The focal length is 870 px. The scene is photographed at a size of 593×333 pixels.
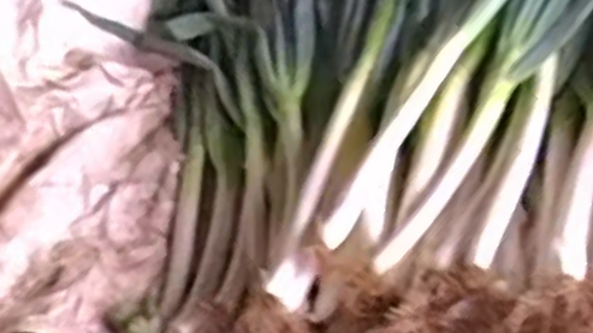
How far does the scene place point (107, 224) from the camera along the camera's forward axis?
1160 millimetres

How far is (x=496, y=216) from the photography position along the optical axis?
944 mm

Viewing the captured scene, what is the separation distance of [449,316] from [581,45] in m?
0.444

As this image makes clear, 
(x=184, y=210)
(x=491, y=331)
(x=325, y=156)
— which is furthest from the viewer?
(x=184, y=210)

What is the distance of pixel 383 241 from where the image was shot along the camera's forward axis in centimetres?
97.2

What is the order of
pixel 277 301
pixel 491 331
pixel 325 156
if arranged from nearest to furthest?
pixel 491 331
pixel 277 301
pixel 325 156

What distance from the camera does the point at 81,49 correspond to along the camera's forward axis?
1.383 meters

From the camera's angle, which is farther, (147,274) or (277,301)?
(147,274)

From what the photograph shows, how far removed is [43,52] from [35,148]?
0.526 feet

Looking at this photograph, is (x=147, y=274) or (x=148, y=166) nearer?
(x=147, y=274)

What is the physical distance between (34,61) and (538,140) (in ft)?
2.430

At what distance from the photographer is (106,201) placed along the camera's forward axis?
1.182 metres

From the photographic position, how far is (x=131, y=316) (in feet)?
3.221

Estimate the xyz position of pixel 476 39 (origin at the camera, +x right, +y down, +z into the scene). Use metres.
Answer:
(0.228, -0.161, 1.119)

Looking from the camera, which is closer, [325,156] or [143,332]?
[143,332]

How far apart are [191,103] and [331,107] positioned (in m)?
0.283

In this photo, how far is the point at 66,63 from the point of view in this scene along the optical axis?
52.67 inches

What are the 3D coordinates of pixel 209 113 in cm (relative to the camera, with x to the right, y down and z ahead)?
(-12.8, -7.8, 128.8)

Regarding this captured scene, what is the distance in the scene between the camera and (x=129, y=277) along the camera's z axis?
107.3 centimetres

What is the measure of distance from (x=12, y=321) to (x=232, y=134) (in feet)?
1.350

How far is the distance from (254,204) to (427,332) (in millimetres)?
349

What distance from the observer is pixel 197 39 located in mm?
1400

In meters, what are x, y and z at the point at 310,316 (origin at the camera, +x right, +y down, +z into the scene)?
(0.015, 0.162, 0.938)
